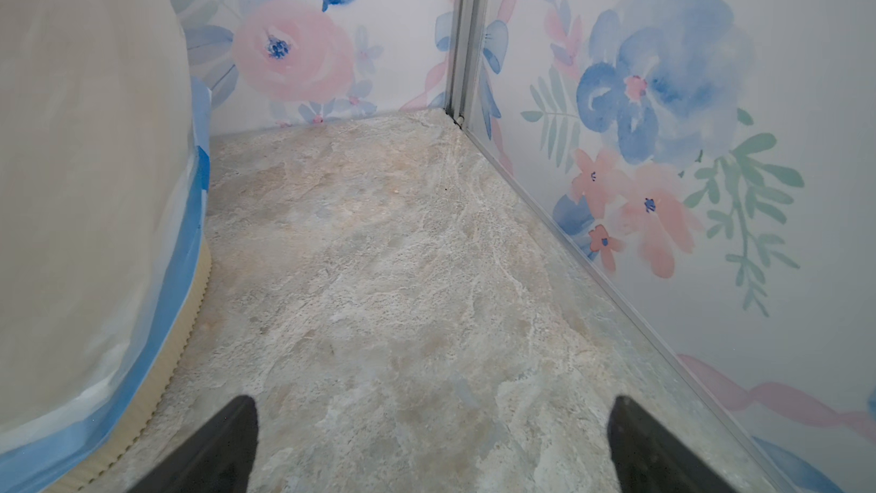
In the gripper's camera frame, the direction toward the bag-lined bin at x=58, y=138 is up.
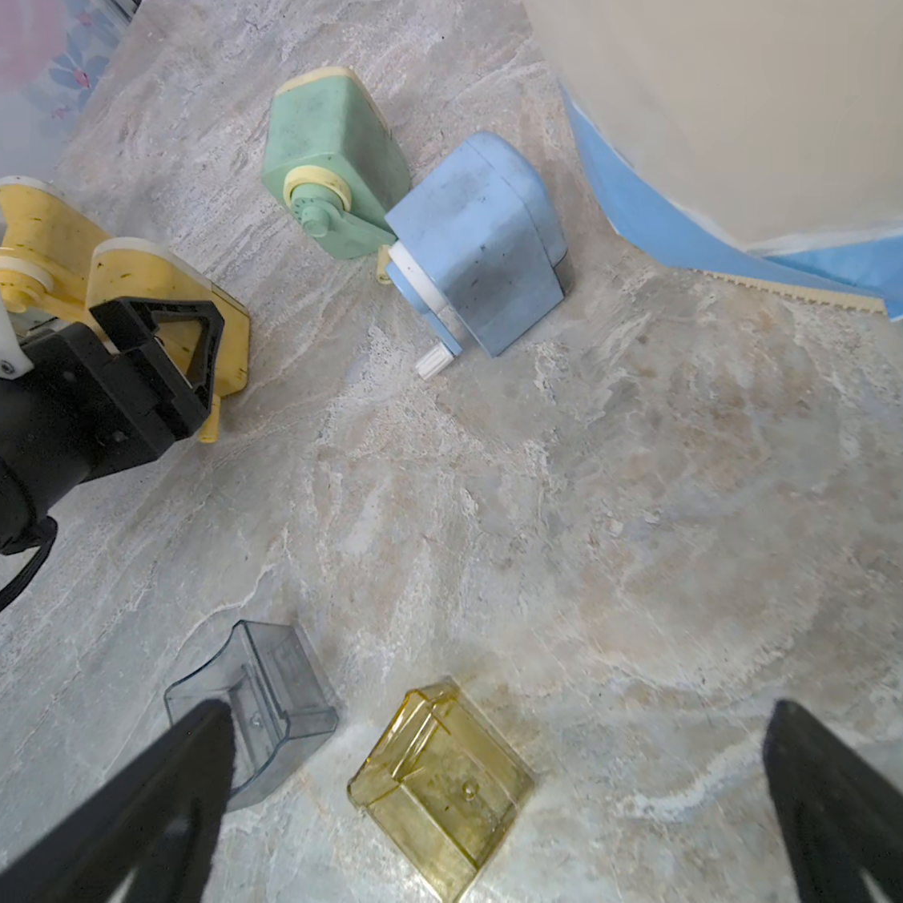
In the gripper's camera frame, the direction toward the yellow tray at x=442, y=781 is down.
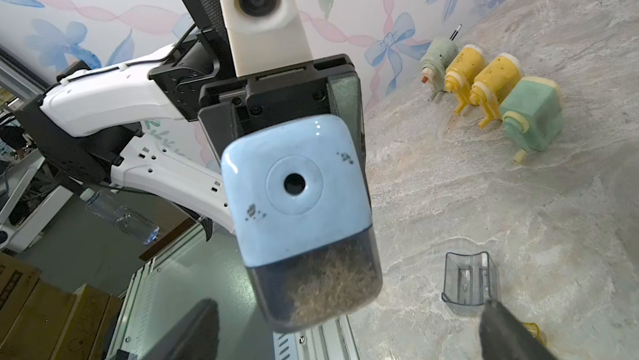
In the gripper's camera frame, the direction toward the blue sharpener is up.
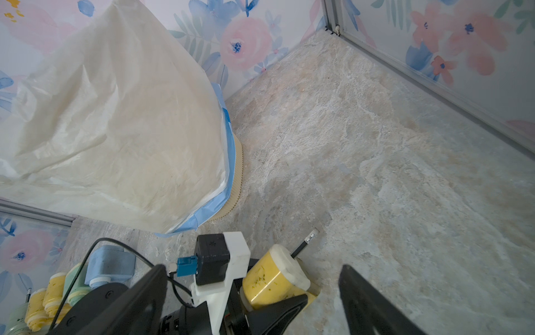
In the gripper's camera frame, the direction toward the white bag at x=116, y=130 is up.
